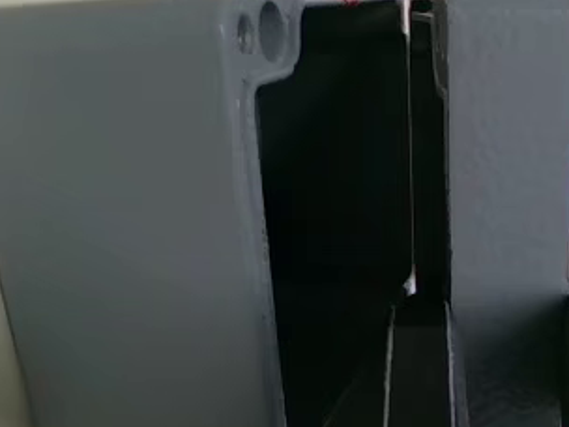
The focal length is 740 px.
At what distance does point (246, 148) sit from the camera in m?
0.087

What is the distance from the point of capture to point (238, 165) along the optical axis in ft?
0.284

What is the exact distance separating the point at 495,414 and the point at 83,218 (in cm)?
5.8

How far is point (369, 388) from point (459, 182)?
0.027m

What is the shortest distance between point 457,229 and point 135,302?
0.142 feet

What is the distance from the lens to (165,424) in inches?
4.01

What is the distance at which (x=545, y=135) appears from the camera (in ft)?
0.268

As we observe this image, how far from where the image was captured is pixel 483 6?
0.080 meters

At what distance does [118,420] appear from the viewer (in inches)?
4.17

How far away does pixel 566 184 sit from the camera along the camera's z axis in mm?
82

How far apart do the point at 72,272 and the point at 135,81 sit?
29 millimetres

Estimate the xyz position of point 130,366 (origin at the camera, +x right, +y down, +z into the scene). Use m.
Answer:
(-0.021, 0.021, 0.102)

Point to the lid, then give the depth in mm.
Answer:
[504, 191], 83 mm

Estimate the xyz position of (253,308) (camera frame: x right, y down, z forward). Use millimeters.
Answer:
(-4, 12, 90)

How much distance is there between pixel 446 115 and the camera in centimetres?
8.3
